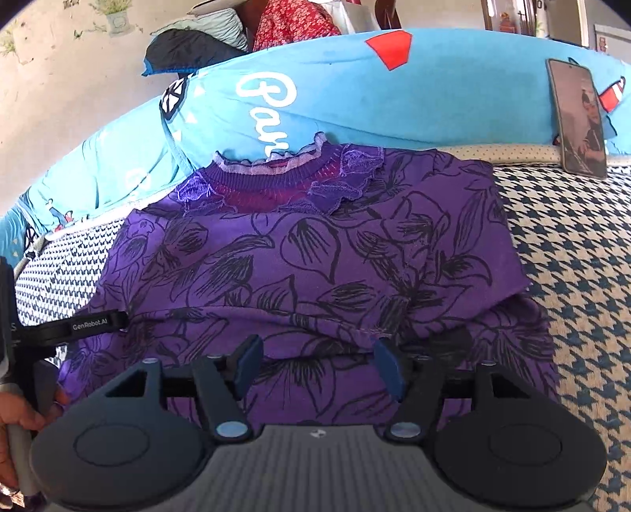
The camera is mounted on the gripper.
Operator: Is there a blue printed pillow in view?
Robot: Yep.
